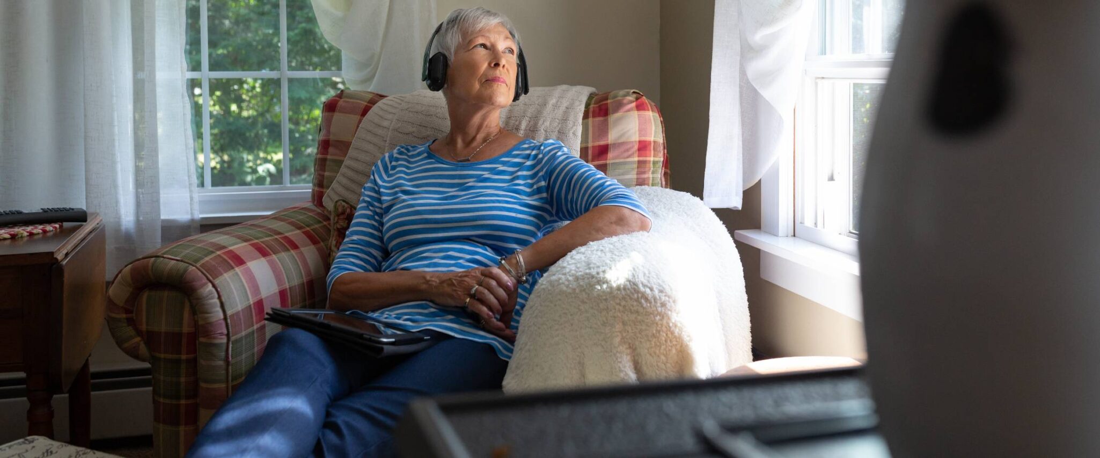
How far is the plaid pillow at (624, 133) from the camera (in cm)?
206.4
